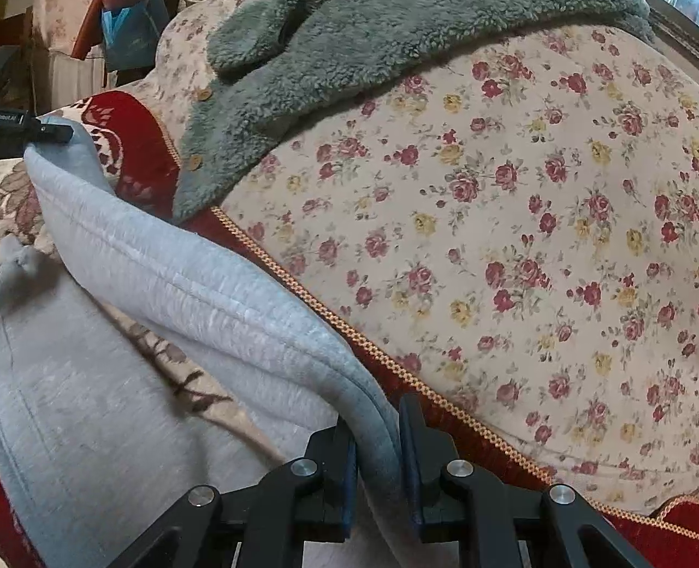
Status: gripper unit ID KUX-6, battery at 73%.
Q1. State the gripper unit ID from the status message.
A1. KUX-6

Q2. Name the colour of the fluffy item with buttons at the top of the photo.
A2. Greyish green

Q3. Does the gap between the lens and the spot at pixel <311, 235> exceed 0.9 meters? (Y/N)
A3. N

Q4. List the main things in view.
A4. Black gripper jaws, light blue-grey cloth, floral fabric, fluffy buttoned item, red fabric with gold trim

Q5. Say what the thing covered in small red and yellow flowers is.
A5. It is a cream-coloured piece of fabric with a floral print.

Q6. Camera distance of the spot @ <415, 382>?
A6. 0.360 meters

